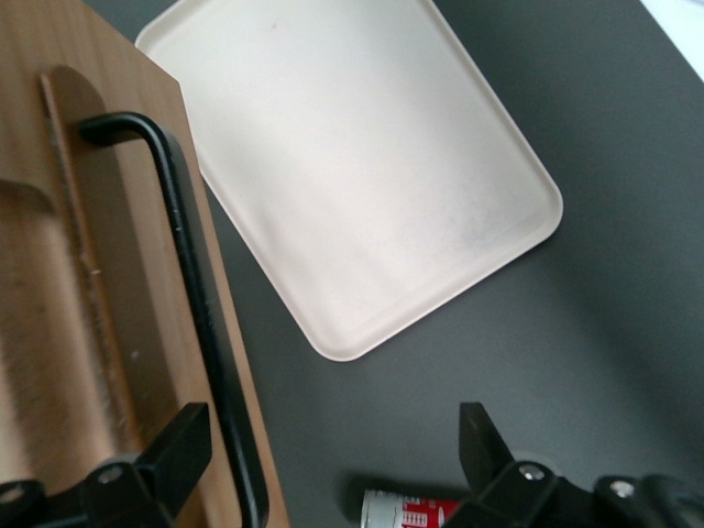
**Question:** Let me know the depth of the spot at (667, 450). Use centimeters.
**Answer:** The spot at (667, 450) sits about 38.4 cm away.

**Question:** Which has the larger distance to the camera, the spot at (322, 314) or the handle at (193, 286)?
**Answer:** The spot at (322, 314).

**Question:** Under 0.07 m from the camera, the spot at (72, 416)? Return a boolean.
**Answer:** False

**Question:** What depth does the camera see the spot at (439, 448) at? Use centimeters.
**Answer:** About 40.8 cm from the camera.

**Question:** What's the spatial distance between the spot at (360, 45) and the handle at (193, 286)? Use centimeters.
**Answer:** 32.9 cm

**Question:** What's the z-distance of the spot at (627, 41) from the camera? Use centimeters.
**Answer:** 37.3 cm.

